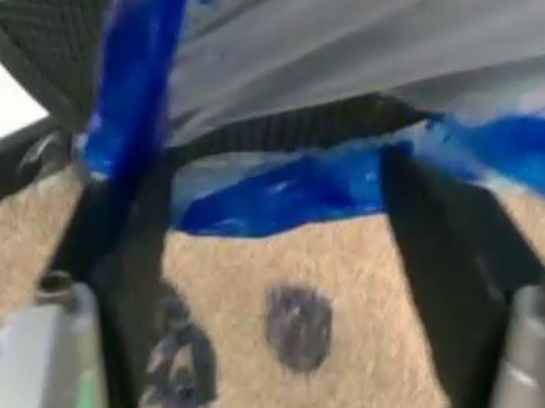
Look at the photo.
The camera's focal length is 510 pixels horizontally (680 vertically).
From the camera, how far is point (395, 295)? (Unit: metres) 0.500 m
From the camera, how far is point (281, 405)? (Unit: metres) 0.425 m
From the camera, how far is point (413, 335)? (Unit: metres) 0.485 m
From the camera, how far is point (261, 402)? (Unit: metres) 0.422 m
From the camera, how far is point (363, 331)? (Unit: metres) 0.474 m
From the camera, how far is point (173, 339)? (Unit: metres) 0.424 m
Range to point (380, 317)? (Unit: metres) 0.486 m
